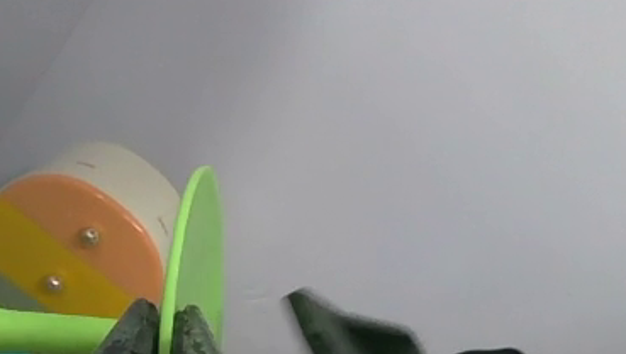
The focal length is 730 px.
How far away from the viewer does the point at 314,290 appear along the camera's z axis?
966mm

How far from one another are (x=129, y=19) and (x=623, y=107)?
62.3cm

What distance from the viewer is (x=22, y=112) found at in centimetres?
106.4

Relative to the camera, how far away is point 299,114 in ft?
3.13

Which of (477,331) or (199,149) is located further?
(199,149)

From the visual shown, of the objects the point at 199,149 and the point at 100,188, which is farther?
the point at 199,149

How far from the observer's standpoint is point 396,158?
0.93 m

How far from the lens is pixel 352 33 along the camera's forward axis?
92.8cm

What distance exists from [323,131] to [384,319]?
0.826ft

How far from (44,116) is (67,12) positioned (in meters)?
0.17

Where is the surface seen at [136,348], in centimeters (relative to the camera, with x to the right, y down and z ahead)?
(-2.7, 2.6, 10.8)

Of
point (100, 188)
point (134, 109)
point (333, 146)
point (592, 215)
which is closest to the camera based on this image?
point (100, 188)

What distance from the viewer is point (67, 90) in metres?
1.04

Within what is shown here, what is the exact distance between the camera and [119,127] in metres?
1.02

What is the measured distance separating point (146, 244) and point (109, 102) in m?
0.32

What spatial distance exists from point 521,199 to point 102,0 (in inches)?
24.12

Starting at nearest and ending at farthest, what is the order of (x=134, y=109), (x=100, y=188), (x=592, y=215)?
(x=100, y=188) < (x=592, y=215) < (x=134, y=109)

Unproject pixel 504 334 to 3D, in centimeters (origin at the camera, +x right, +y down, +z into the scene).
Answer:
(22.5, 19.0, 91.0)

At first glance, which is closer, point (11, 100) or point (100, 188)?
point (100, 188)

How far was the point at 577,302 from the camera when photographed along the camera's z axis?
35.09 inches

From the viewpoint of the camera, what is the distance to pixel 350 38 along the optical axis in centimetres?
92.9

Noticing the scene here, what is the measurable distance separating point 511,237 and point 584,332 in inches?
5.36

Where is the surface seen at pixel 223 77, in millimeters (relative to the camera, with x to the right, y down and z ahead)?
(-122, -132, 976)
